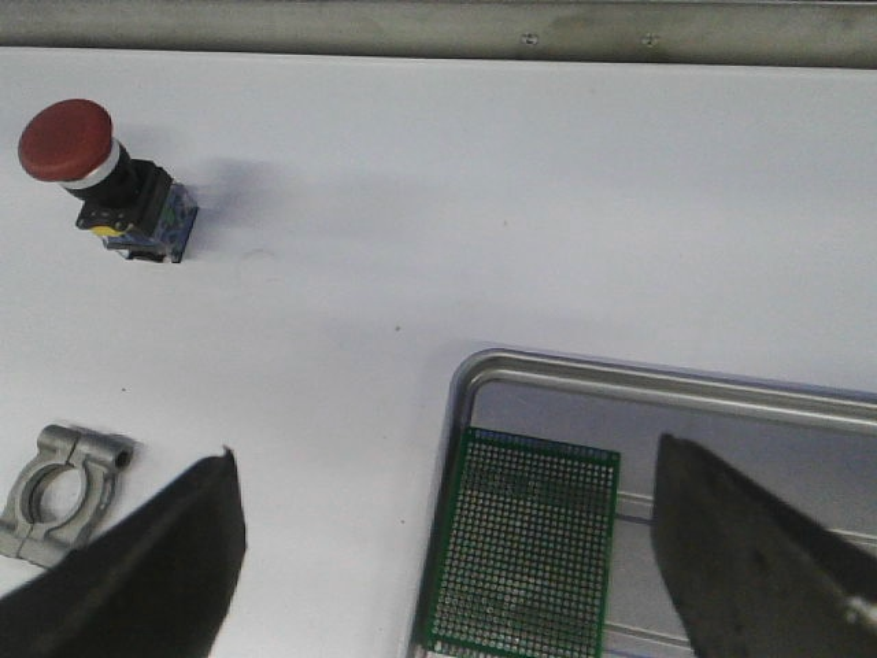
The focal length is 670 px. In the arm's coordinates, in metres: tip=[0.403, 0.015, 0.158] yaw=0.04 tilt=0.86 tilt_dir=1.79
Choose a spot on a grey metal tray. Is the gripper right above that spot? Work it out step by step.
Grey metal tray: pixel (658, 390)
Spot straight below the gripper: (531, 582)
Offset right in the picture: about 0.055 m
Offset up in the picture: about 0.067 m
Picture right, in the arm's axes = (cos(yaw), sin(yaw)) = (cos(0.04), sin(0.04)) = (0.999, 0.040)
Picture up, in the arm's axes = (-sin(yaw), cos(yaw)) = (-0.040, 0.999)
Move = offset right * picture right + offset up * picture up = 0.055 * (0.999, 0.040) + 0.067 * (-0.040, 0.999) = (0.052, 0.069) m
Target = tip + move = (0.403, 0.015) + (0.052, 0.069) = (0.455, 0.084) m
Distance to move = sqrt(0.052^2 + 0.069^2) = 0.086 m
Lined up (within 0.02 m)? 0.086 >= 0.02, so no
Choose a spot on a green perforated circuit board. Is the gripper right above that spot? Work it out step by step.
Green perforated circuit board: pixel (528, 542)
Spot straight below the gripper: (531, 582)
Offset right in the picture: about 0.001 m
Offset up in the picture: about 0.014 m
Picture right, in the arm's axes = (cos(yaw), sin(yaw)) = (cos(0.04), sin(0.04)) = (0.999, 0.040)
Picture up, in the arm's axes = (-sin(yaw), cos(yaw)) = (-0.040, 0.999)
Move = offset right * picture right + offset up * picture up = 0.001 * (0.999, 0.040) + 0.014 * (-0.040, 0.999) = (0.000, 0.014) m
Target = tip + move = (0.403, 0.015) + (0.000, 0.014) = (0.403, 0.029) m
Distance to move = sqrt(0.000^2 + 0.014^2) = 0.014 m
Lined up (within 0.02 m)? 0.014 < 0.02, so yes
